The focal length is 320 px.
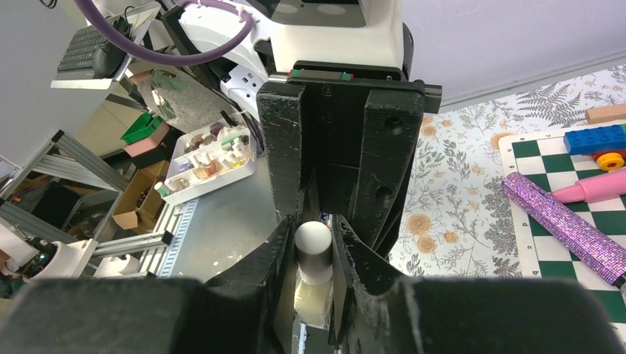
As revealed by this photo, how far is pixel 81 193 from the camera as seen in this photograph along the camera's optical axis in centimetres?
251.8

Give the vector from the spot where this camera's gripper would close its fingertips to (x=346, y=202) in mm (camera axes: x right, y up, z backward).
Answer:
(19, 5, -40)

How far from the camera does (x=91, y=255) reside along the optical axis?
0.84 metres

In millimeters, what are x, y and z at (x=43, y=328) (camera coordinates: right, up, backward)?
(-26, -14, -30)

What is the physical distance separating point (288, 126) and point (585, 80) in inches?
27.12

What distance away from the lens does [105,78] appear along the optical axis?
23.60 inches

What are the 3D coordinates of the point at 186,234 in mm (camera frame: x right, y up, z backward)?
(-313, -131, -769)

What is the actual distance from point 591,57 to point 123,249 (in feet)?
3.71

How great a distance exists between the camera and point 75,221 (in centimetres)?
247.2

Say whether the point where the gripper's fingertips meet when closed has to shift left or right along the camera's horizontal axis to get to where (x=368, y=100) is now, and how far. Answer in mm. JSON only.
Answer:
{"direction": "right", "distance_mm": 22}

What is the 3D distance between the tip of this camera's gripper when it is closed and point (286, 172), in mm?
26

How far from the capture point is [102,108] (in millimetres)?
2759

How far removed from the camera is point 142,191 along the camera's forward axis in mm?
2277

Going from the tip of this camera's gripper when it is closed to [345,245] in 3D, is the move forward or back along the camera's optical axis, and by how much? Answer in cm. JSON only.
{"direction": "back", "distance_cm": 4.9}

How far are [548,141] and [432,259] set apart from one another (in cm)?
28.4

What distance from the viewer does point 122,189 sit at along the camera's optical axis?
2.28 metres

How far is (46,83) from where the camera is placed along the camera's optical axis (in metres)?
1.89

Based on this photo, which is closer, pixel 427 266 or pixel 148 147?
pixel 427 266

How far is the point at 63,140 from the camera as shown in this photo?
1936 millimetres

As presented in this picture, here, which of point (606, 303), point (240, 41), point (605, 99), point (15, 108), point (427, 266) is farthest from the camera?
point (15, 108)

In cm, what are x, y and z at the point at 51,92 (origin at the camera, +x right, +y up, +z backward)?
(-159.8, 53.2, -190.5)

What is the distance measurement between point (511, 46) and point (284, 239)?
2.437 ft

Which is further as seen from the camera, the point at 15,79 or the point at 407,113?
the point at 15,79

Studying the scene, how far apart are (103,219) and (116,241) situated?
5.470ft

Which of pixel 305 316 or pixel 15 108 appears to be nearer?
pixel 305 316

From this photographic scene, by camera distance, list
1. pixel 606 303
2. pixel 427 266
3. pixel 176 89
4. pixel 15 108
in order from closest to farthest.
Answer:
pixel 606 303
pixel 427 266
pixel 176 89
pixel 15 108

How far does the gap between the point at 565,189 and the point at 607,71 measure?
297 mm
